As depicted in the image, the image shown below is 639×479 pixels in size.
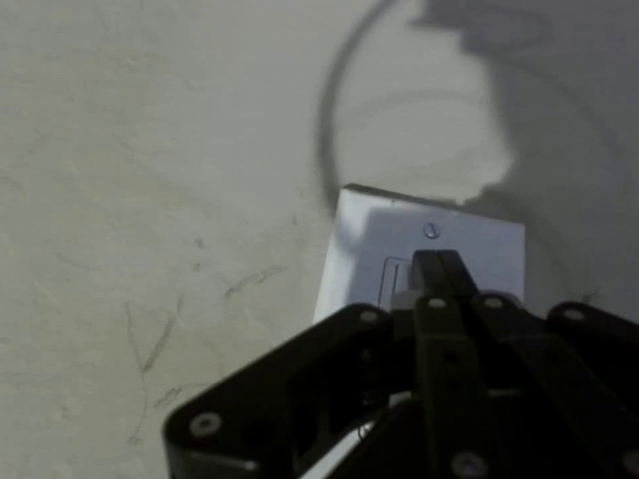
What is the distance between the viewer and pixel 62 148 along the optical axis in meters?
0.215

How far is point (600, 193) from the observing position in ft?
0.713

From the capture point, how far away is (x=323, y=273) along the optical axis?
0.644ft

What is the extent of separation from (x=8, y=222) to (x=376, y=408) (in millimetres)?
164

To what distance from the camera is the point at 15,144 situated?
0.215 m

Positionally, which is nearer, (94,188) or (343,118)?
(94,188)

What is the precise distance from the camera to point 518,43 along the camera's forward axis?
0.253m

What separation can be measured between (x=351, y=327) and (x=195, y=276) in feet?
0.316

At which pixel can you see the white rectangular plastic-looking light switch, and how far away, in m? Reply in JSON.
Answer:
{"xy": [397, 236], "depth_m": 0.195}

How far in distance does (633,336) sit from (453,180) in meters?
0.120

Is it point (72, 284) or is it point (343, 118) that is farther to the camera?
point (343, 118)

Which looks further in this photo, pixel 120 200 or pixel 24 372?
pixel 120 200

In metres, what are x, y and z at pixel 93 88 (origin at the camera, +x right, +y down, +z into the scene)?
(-0.102, -0.068, 0.228)

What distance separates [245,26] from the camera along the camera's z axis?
248 mm

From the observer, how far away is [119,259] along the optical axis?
19.6 centimetres

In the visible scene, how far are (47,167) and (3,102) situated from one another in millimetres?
41

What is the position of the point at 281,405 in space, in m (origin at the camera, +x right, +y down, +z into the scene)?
(-0.007, 0.031, 0.093)

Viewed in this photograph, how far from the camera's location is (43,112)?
0.727ft
